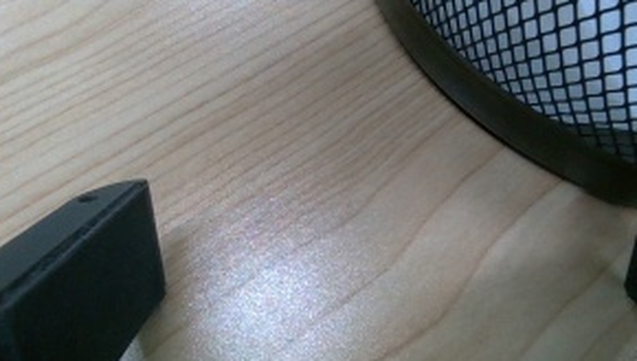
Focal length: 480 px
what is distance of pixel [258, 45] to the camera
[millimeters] 156 millimeters
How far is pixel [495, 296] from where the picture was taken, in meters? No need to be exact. 0.12 meters
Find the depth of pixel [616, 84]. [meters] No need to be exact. 0.11 meters
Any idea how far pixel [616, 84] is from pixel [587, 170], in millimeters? 25 millimeters
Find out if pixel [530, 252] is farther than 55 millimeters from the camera yes
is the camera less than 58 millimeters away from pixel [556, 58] no
